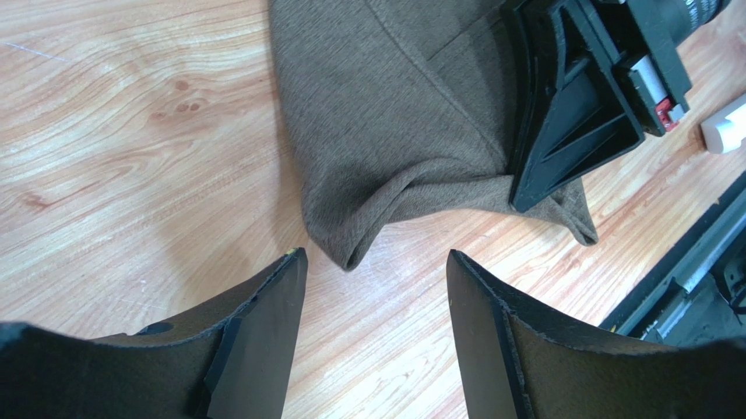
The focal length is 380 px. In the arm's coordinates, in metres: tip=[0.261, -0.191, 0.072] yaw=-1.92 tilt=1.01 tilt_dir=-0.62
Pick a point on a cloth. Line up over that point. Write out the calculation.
Cloth: pixel (394, 70)
Going straight down, the gripper lands at: (342, 256)
Error right in the image ≈ 0.037 m
Error up in the image ≈ 0.110 m
Image right, in the arm's axes = (cos(yaw), sin(yaw)) = (cos(-1.92), sin(-1.92)) = (-0.342, -0.940)
Image up, in the arm's axes = (-sin(yaw), cos(yaw)) = (0.940, -0.342)
Move = error right · image right + error up · image up = 0.037 · (-0.342, -0.940) + 0.110 · (0.940, -0.342) = (0.091, -0.072) m
New position = tip + move = (0.261, -0.191) + (0.091, -0.072) = (0.352, -0.263) m
Length of the move = √(0.091² + (-0.072)²) = 0.116 m
Lined up before the move (within 0.02 m)? 0.116 ≥ 0.02, so no
